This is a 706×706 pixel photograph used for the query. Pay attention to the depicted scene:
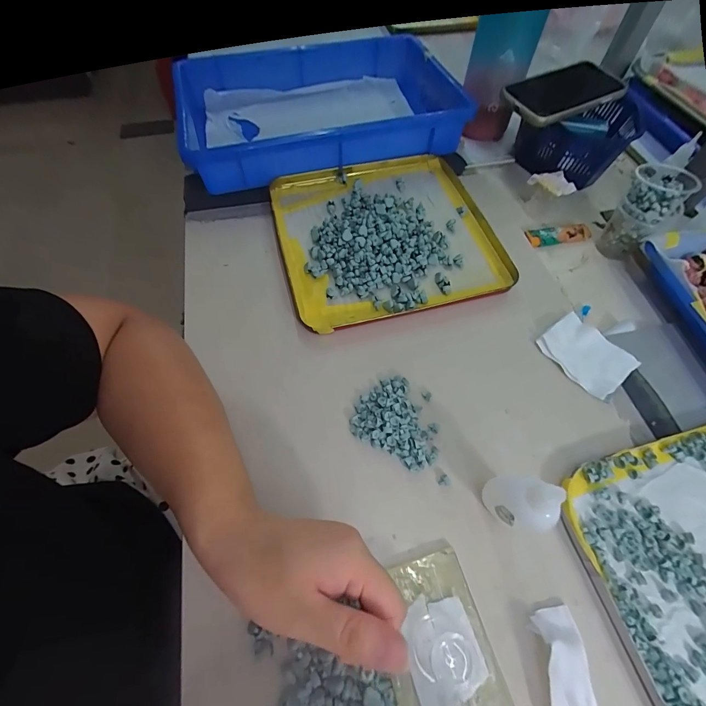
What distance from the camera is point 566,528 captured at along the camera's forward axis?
10.63 inches

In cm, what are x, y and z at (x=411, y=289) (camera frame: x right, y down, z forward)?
(6.2, -6.7, 38.0)

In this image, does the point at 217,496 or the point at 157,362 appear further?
the point at 157,362

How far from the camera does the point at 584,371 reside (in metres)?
0.336

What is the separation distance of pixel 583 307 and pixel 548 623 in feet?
0.974

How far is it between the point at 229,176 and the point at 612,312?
47.3 cm

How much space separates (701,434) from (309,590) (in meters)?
0.345

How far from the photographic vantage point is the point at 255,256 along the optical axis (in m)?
0.428

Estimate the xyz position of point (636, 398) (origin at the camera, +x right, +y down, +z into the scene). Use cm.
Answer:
(26.3, 4.2, 33.1)

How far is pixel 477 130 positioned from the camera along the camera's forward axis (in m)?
0.532

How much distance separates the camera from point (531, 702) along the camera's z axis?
225mm

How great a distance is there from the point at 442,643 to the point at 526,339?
0.264 metres

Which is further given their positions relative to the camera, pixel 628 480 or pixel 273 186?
pixel 273 186

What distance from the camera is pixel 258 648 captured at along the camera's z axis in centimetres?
23.7

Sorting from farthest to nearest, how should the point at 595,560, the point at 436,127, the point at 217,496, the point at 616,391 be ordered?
1. the point at 436,127
2. the point at 616,391
3. the point at 595,560
4. the point at 217,496

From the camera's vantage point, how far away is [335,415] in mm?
316

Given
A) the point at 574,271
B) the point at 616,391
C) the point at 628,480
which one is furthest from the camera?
the point at 574,271

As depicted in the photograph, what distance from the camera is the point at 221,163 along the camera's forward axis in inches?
16.41

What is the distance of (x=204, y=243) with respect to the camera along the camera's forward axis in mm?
440

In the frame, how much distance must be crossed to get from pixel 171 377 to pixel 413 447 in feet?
0.659

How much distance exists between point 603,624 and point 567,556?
0.042 m

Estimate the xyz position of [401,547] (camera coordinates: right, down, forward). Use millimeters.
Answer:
(36, 146, 268)

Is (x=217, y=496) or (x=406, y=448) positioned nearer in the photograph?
(x=217, y=496)
